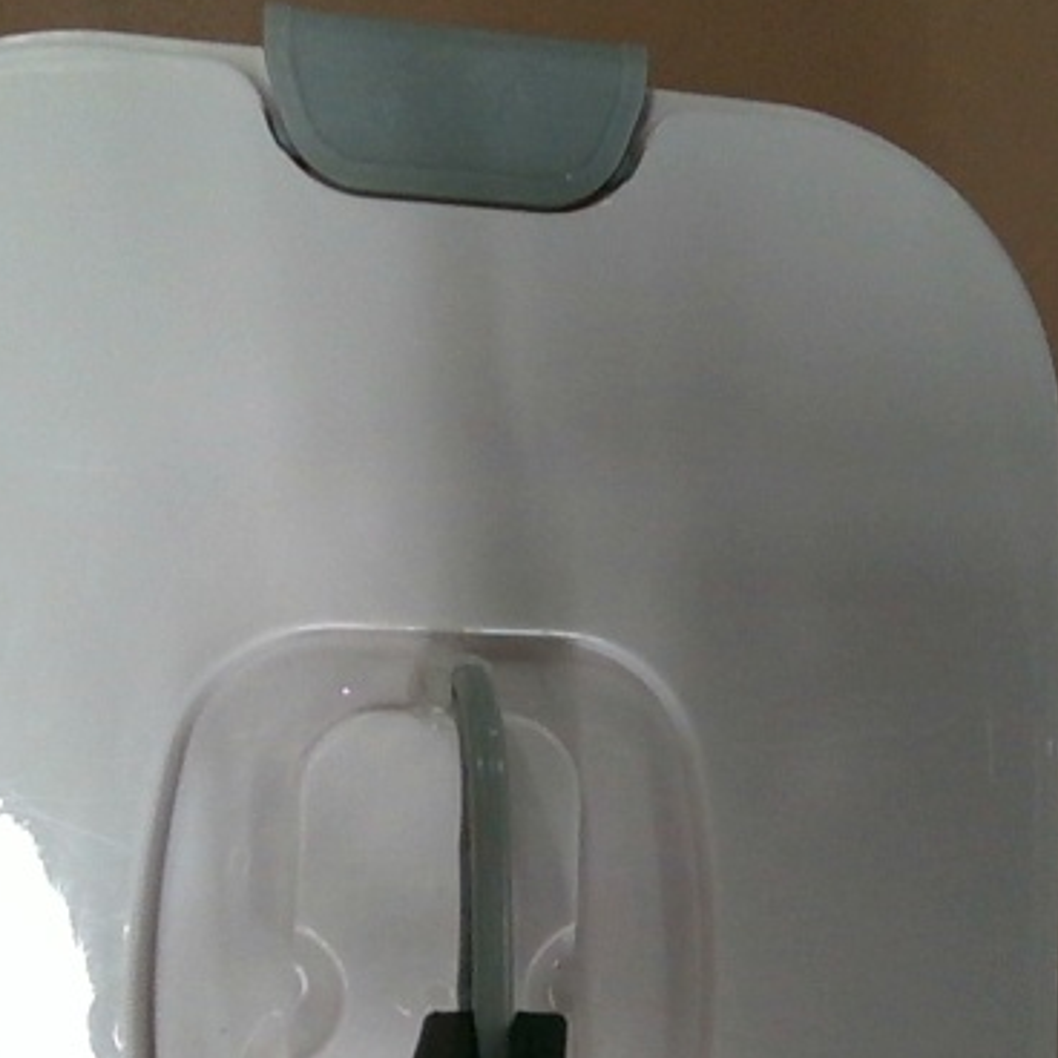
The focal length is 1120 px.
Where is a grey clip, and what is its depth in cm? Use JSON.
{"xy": [401, 110], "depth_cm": 19.8}
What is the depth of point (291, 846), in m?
0.195
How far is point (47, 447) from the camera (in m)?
0.191
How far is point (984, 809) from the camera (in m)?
0.210
